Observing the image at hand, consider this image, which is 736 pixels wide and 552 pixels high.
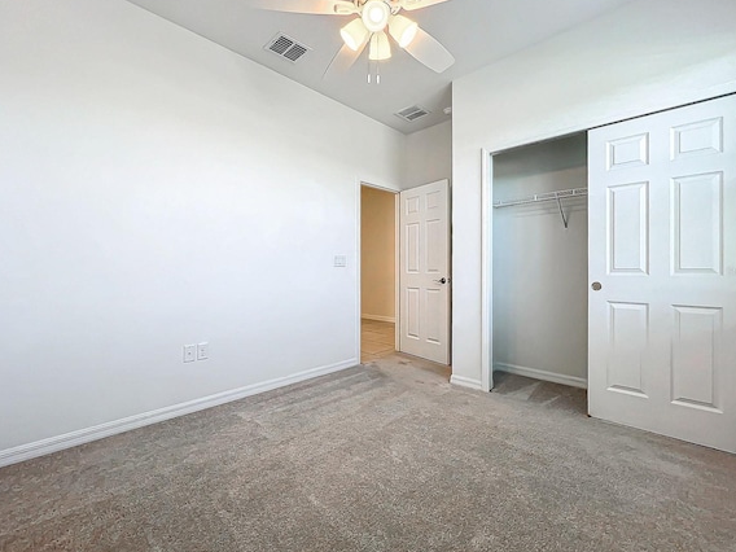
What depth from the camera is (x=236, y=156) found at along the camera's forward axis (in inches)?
105

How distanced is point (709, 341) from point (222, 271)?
130 inches

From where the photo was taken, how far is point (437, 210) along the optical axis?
3.81 meters

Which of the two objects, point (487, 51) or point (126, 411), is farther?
point (487, 51)

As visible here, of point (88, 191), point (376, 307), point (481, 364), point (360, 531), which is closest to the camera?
point (360, 531)

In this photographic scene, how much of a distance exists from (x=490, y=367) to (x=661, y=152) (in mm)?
1947

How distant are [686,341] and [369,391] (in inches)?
86.7

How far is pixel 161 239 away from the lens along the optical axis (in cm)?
229

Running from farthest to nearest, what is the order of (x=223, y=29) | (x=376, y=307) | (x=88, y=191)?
(x=376, y=307)
(x=223, y=29)
(x=88, y=191)

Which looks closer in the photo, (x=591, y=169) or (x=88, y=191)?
(x=88, y=191)

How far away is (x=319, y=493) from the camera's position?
159cm

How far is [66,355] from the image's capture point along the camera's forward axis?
6.38 feet

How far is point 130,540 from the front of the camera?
4.28 feet

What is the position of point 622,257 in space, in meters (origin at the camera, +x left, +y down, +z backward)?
(-1.75, -0.13, -2.29)

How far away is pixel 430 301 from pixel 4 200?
3573 millimetres

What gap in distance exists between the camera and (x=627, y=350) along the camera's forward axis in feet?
7.52

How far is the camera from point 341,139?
3.50 m

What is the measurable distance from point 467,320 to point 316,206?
1.82 m

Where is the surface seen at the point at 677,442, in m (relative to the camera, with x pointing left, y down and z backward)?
(-1.90, 1.02, -2.07)

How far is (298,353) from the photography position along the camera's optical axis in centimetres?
315

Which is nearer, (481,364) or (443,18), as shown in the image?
(443,18)

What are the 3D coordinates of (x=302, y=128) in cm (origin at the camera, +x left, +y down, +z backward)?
(64, -143, -314)

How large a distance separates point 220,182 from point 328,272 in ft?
4.36
